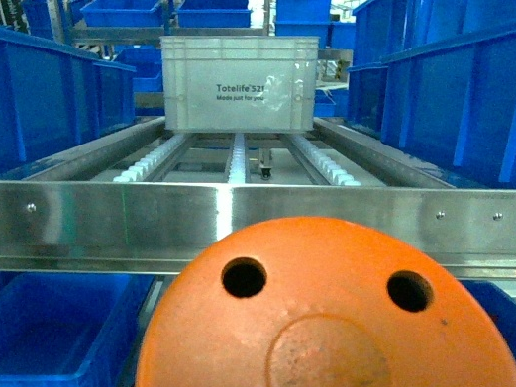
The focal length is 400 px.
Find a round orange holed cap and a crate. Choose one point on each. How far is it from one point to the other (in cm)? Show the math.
Round orange holed cap: pixel (314, 346), depth ~ 6.9 cm
Crate: pixel (243, 83), depth ~ 98.6 cm
Difference in the image plane ~ 42.4 cm
Depth difference = 98.6 - 6.9 = 91.7 cm
Distance = sqrt(difference in the image plane**2 + depth difference**2) = sqrt(42.4**2 + 91.7**2) = 101.0 cm
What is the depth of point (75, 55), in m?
0.681
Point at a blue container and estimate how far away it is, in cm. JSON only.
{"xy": [464, 113], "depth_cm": 48.3}
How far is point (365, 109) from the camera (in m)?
1.050
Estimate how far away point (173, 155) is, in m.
0.804
